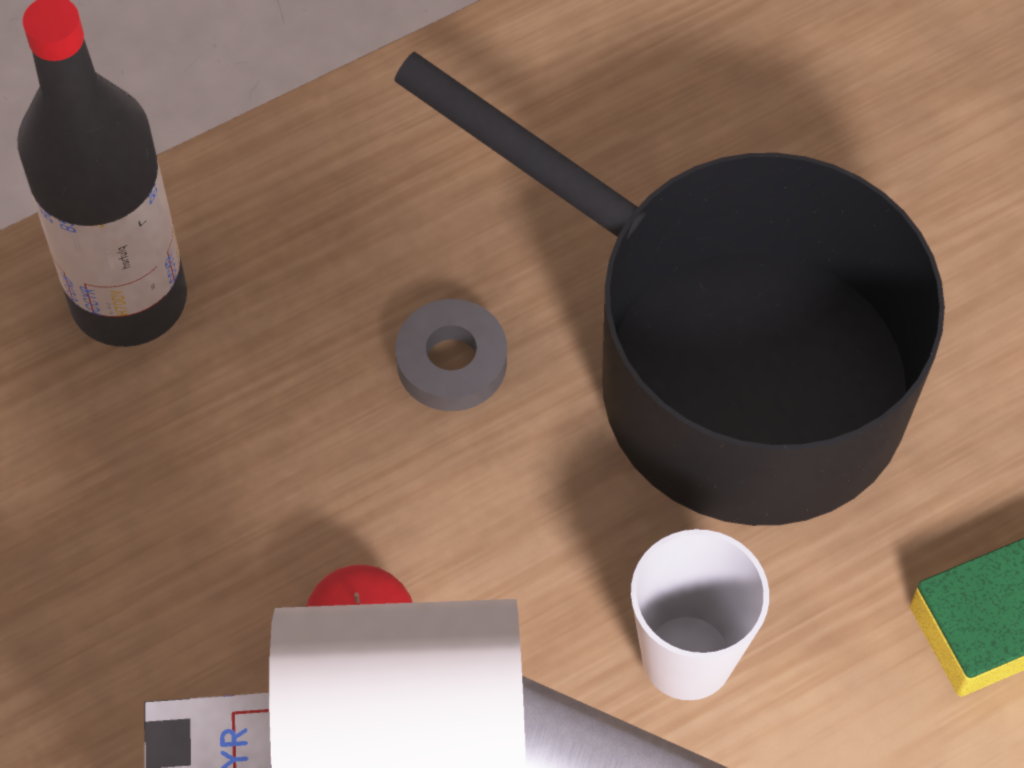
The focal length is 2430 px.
Compute the depth of the bottle at [98, 189] in camera coordinates. Use a full sentence. The image puts the bottle at [98, 189] at a depth of 1.37 meters.
How far do you reckon the pot at [744, 319] is from the cup at [696, 610]? Use a full sentence. Measured point to point, the pot at [744, 319] and the cup at [696, 610] are 0.21 meters apart.
Camera-wise, the pot at [744, 319] or the spot at [186, 79], which is closer? Use a full sentence. Of the pot at [744, 319] and the spot at [186, 79], the lower depth value goes to the pot at [744, 319].
If I'm looking through this camera, how far away is the spot at [772, 334]? Use a full sentence. From the look of it, the spot at [772, 334] is 1.54 meters from the camera.
Depth to the spot at [817, 60], please. Use a full sentence. The estimated depth of the spot at [817, 60] from the camera is 1.64 meters.
Let me know the depth of the cup at [696, 610]. Use a full sentence. From the viewpoint of this photo, the cup at [696, 610] is 1.45 meters away.
what is distance of the spot at [60, 237] to the camera
Use a full sentence. The estimated depth of the spot at [60, 237] from the camera is 1.43 meters.
Please tell me the depth of the spot at [694, 413] as seen from the camera. Use a full sentence. The z-distance from the camera to the spot at [694, 413] is 1.52 meters.
